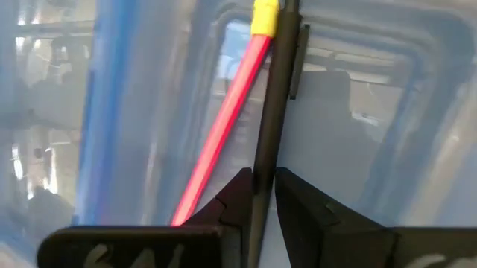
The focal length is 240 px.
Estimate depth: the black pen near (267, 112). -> 0.098 m
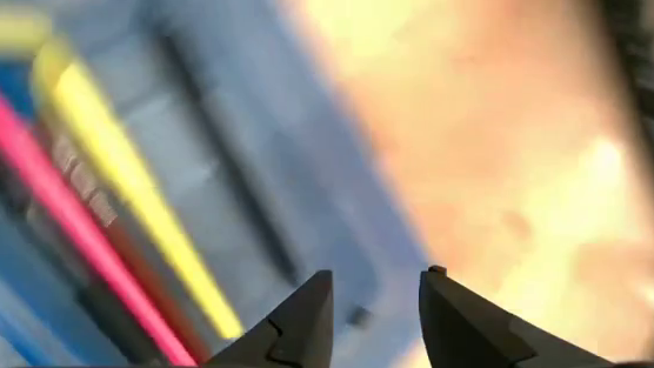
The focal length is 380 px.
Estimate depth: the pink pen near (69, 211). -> 0.134 m
